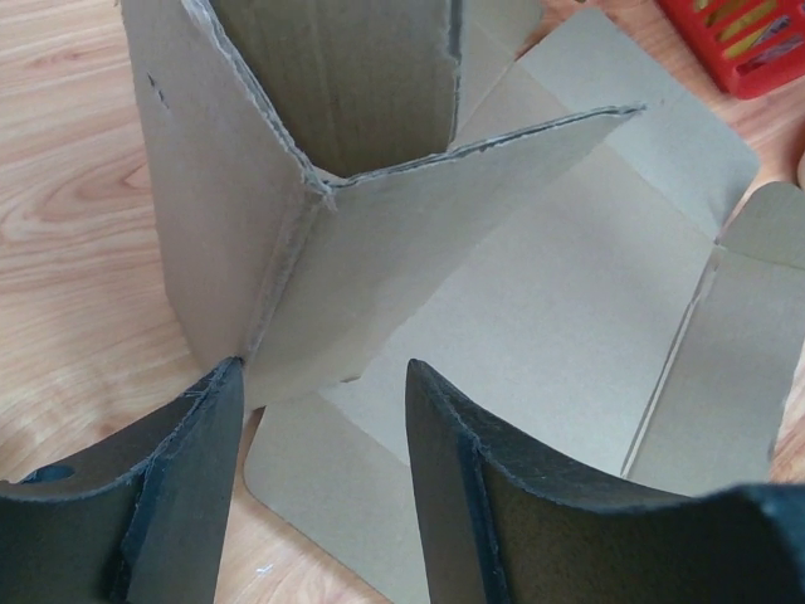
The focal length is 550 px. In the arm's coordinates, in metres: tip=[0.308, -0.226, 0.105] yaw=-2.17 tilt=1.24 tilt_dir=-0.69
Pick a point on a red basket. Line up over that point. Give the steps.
Red basket: at (760, 40)
Going straight down, the gripper lands at: (260, 416)
Error right in the image ≈ 0.326 m
Error up in the image ≈ 0.267 m
Image right, in the arm's axes = (cos(yaw), sin(yaw)) = (cos(-2.17), sin(-2.17)) = (-0.564, -0.826)
Image up, in the arm's axes = (-sin(yaw), cos(yaw)) = (0.826, -0.564)
Move = error right · image right + error up · image up = 0.326 · (-0.564, -0.826) + 0.267 · (0.826, -0.564) = (0.037, -0.420) m
Target = tip + move = (0.308, -0.226) + (0.037, -0.420) = (0.345, -0.646) m
Length of the move = √(0.037² + (-0.420)²) = 0.422 m
Lined up already (within 0.02 m)? 0.422 ≥ 0.02, so no
